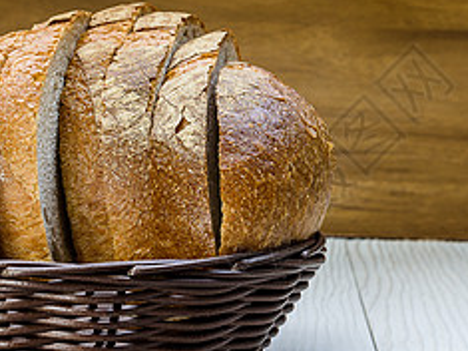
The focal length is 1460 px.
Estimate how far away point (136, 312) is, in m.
0.58
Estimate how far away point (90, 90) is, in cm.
63.2
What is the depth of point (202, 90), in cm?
62.2
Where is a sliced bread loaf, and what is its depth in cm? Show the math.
Pixel: (30, 144)
Opposite edges: (20, 258), (40, 24)
Apparent size = √((40 - 20)² + (258 - 24)²) = 235 px
True size ≈ 9.8 cm
Depth = focal length × true size / apparent size = 1460 × 9.8 / 235 = 60.9 cm
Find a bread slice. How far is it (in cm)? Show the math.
Pixel: (90, 130)
Opposite edges: (78, 260), (102, 10)
Apparent size = √((102 - 78)² + (260 - 10)²) = 251 px
True size ≈ 10.7 cm
Depth = focal length × true size / apparent size = 1460 × 10.7 / 251 = 62.2 cm
